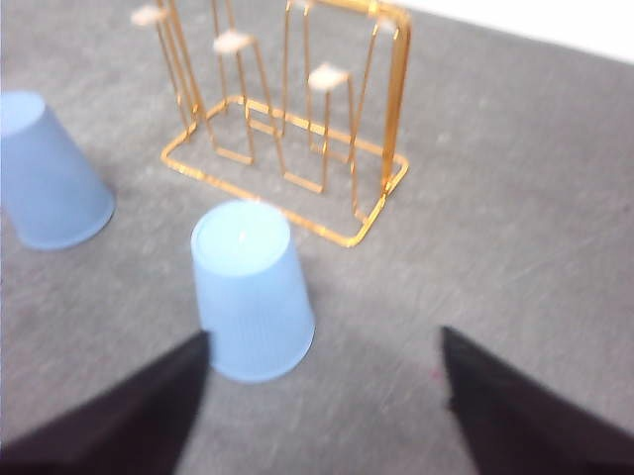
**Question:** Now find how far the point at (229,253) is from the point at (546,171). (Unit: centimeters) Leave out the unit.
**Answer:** 35.0

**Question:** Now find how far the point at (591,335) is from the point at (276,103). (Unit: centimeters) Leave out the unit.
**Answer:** 39.0

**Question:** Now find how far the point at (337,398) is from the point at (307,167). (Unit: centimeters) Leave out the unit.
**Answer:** 23.3

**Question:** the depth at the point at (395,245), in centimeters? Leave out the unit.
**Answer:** 38.9

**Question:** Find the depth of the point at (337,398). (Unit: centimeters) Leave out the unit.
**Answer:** 30.4

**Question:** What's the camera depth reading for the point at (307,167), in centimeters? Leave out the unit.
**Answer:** 45.1

